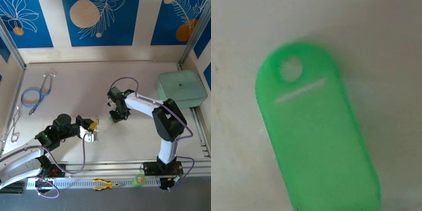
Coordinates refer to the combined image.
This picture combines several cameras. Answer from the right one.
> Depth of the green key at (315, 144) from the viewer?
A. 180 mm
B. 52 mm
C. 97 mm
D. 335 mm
C
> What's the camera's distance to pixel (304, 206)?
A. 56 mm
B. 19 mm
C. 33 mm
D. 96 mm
D
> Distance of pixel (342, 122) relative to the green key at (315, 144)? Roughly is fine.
8 mm
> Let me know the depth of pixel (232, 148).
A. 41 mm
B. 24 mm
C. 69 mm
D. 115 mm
D
